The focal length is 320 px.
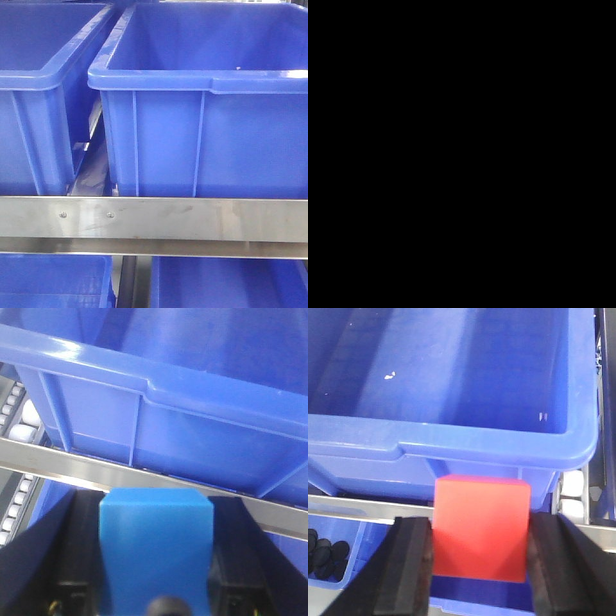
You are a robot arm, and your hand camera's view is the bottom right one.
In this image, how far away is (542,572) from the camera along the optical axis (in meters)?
0.086

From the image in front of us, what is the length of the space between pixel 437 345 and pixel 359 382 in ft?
0.401

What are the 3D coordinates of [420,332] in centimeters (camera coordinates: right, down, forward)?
(-6.2, -19.5, 47.4)

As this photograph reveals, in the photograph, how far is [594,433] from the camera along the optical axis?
0.182 m

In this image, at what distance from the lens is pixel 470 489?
0.108m

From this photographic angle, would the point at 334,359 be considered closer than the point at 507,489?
No

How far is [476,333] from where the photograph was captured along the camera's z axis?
458mm

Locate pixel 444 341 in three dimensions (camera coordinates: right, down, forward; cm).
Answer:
(-2.6, -17.6, 45.9)

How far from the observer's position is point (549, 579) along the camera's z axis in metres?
0.081

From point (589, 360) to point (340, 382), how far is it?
1.161ft

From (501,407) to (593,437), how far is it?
0.223m

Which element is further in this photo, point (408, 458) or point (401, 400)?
point (401, 400)

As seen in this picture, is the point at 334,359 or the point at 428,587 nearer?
the point at 428,587

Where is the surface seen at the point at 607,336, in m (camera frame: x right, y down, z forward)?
(0.221, -0.193, 0.469)

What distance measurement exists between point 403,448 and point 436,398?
8.96 inches

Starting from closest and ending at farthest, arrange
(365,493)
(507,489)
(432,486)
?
(507,489) → (432,486) → (365,493)

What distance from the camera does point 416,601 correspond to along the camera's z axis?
77mm

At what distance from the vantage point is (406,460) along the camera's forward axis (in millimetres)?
242

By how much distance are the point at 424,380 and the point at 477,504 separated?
0.350m

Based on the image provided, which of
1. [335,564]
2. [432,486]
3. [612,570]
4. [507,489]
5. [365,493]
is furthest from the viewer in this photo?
[335,564]

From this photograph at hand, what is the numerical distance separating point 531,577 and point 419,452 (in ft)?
0.390

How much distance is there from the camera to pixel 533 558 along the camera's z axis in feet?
0.323

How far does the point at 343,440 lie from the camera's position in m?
0.202
